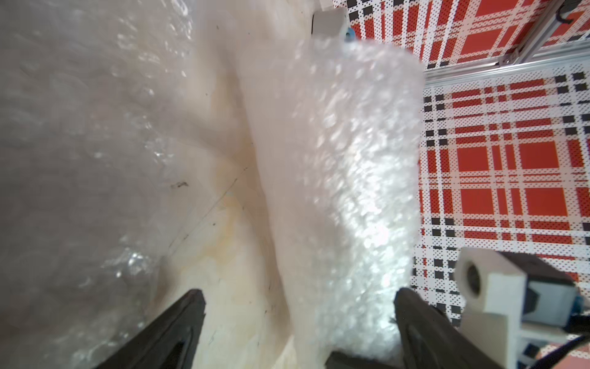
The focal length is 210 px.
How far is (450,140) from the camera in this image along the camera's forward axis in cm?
64.1

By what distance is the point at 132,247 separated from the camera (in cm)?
8.3

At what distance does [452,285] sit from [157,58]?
29.77 inches

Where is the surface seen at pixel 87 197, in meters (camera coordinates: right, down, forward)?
(-0.073, 0.005, 0.071)

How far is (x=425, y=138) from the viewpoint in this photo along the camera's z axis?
67.1 cm

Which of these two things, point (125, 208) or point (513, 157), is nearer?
point (125, 208)

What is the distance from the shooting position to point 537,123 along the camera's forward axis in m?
0.564

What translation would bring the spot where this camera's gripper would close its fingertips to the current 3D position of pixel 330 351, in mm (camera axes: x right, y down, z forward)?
(24, 63, 52)

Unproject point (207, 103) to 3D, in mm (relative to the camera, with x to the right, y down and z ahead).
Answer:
(-52, -43, 122)

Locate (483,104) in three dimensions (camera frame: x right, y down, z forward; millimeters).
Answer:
(565, -221, 623)

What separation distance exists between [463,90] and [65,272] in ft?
2.920

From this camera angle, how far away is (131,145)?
8.5 cm

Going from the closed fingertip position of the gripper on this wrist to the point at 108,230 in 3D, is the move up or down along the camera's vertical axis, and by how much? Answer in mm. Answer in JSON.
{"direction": "up", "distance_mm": 34}

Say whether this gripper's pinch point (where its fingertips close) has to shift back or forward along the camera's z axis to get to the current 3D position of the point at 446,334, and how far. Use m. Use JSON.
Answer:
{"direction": "back", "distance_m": 0.029}

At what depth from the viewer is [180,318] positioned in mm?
77

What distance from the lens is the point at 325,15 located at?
0.310 meters

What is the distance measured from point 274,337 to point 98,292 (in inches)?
6.08

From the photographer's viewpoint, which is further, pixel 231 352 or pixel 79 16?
pixel 231 352

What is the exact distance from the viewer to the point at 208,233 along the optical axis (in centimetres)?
11.9

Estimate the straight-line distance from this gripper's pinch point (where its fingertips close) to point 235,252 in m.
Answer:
0.062

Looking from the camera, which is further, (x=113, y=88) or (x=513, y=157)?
(x=513, y=157)

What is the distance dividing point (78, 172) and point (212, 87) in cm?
7.9

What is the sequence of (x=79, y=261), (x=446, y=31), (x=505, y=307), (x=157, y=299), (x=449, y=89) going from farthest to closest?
(x=449, y=89), (x=446, y=31), (x=505, y=307), (x=157, y=299), (x=79, y=261)

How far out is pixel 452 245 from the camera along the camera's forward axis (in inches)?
23.16

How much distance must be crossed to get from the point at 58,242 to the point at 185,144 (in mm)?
59

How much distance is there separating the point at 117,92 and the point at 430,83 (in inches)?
32.83

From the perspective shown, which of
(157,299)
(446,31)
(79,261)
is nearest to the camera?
(79,261)
